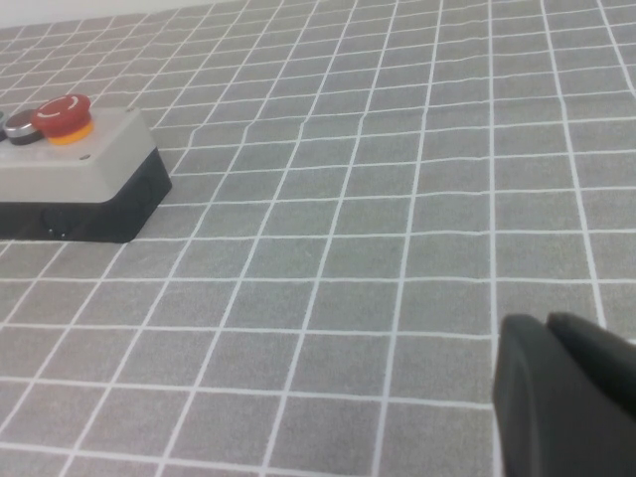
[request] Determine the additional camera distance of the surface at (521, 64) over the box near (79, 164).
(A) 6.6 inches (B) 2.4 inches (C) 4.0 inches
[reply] C
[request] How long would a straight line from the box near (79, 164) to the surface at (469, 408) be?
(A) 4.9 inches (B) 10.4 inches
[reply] B
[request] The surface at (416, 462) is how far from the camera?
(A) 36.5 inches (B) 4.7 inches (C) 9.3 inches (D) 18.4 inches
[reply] C
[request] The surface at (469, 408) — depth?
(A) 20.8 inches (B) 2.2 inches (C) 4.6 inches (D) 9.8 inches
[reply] D
